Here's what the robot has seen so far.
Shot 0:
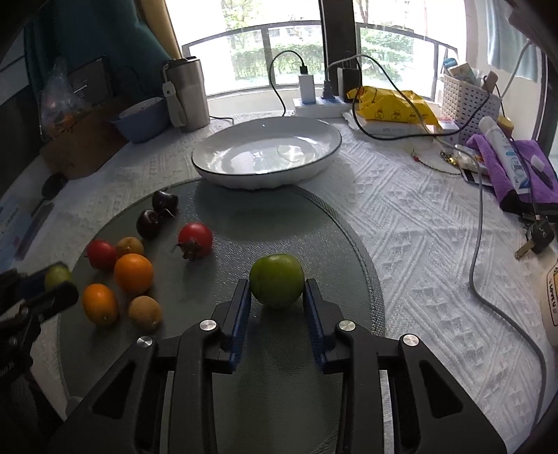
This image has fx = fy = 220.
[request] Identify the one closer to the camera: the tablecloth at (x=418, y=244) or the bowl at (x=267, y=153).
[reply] tablecloth
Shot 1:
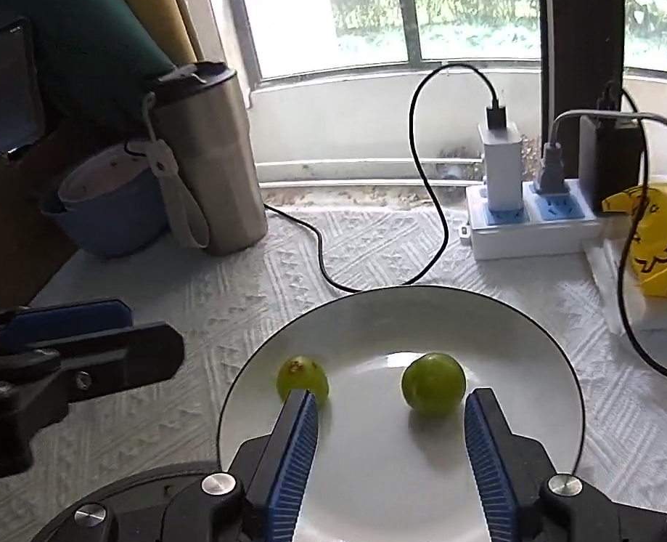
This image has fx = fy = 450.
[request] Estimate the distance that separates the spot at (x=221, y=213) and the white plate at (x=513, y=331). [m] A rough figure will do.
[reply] 0.26
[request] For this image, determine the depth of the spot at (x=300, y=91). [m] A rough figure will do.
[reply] 1.87
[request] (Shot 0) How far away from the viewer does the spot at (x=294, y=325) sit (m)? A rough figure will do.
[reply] 0.12
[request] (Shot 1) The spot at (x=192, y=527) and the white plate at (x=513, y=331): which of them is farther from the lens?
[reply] white plate at (x=513, y=331)
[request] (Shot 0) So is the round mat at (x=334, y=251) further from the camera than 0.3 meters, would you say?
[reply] No
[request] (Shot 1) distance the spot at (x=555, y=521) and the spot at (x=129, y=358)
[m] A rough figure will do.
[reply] 0.12
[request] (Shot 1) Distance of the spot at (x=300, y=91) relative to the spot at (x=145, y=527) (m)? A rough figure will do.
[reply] 1.99
